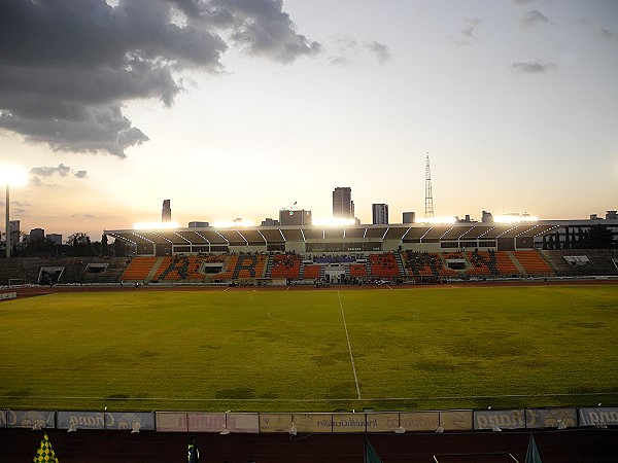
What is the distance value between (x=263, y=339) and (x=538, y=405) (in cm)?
1782

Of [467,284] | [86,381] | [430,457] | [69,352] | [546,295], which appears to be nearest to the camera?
[430,457]

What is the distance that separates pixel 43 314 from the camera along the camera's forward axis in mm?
43000

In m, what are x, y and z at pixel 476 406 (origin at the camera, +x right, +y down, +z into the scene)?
(6.67, 7.00, 16.77)

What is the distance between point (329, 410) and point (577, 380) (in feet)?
38.7

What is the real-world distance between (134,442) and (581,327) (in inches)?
1206

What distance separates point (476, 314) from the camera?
38.1m

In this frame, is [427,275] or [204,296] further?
[427,275]

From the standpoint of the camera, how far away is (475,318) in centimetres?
3594

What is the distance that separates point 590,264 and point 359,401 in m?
79.2

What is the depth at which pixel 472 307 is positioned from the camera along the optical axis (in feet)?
140

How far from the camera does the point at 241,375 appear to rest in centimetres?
2127

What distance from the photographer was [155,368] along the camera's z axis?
22734mm

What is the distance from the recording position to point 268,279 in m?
75.2

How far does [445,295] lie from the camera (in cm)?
5294

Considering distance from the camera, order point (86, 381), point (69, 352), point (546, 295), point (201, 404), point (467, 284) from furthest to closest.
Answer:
1. point (467, 284)
2. point (546, 295)
3. point (69, 352)
4. point (86, 381)
5. point (201, 404)

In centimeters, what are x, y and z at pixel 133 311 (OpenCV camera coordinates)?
(-1859, 845, 4456)

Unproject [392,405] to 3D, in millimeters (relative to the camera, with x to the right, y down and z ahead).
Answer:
(3375, 7020, 16922)

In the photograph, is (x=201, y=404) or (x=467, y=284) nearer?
(x=201, y=404)

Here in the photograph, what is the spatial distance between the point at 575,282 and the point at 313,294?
4404cm

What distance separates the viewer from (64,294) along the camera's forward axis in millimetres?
63406

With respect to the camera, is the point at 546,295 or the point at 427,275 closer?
the point at 546,295

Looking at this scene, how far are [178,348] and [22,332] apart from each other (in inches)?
604
